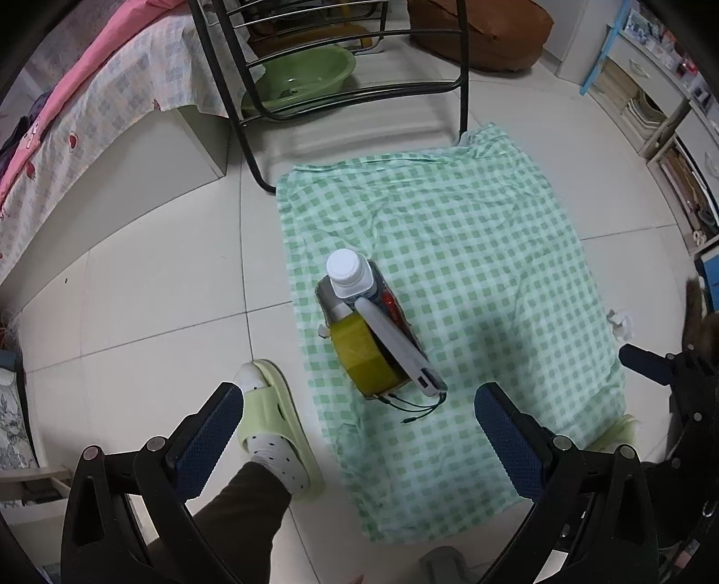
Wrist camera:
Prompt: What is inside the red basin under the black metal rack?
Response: The basin by the black metal rack is green, not red, and it looks empty.

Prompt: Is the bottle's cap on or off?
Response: The bottle's cap is on.

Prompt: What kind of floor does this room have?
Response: The room has a floor of pale, large tiles.

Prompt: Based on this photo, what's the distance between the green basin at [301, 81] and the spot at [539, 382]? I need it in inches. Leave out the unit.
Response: 37.9

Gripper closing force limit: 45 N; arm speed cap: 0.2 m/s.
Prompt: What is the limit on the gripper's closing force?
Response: 45 N

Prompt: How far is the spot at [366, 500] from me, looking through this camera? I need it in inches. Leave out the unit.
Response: 14.6

